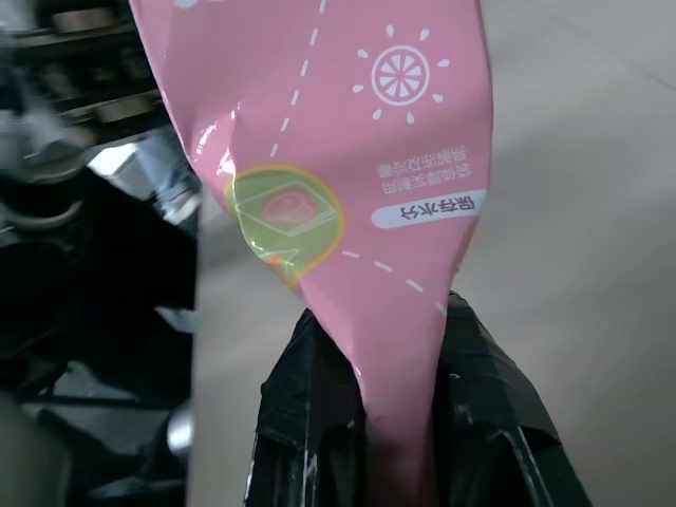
Looking through the camera, the surface at 357,17 is about 6.7 centimeters away.
The surface at 295,107 sits 6.9 centimeters from the camera.
The vector from the surface at 295,107 to the surface at 470,223 has a length of 3.4 centimeters.
The surface at 199,359 lies at roughly 30.9 centimeters from the camera.
The range from the camera to the surface at 399,276 is 6.3 centimeters.
